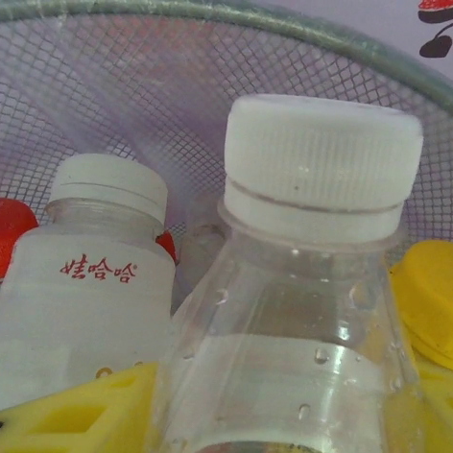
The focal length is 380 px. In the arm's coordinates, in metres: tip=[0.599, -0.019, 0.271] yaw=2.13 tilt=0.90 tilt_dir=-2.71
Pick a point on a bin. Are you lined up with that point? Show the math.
Bin: pixel (131, 86)
Spot straight below the gripper: (275, 377)
Error right in the image ≈ -0.048 m
Error up in the image ≈ 0.096 m
Image right, in the arm's axes = (cos(yaw), sin(yaw)) = (cos(2.13), sin(2.13)) = (-0.531, 0.848)
Image up, in the arm's axes = (-sin(yaw), cos(yaw)) = (-0.848, -0.531)
Move = error right * image right + error up * image up = -0.048 * (-0.531, 0.848) + 0.096 * (-0.848, -0.531) = (-0.056, -0.092) m
Goal = tip + move = (0.599, -0.019) + (-0.056, -0.092) = (0.543, -0.111) m
Distance to move = sqrt((-0.056)^2 + (-0.092)^2) = 0.108 m
Lined up (within 0.02 m)? 0.108 >= 0.02, so no
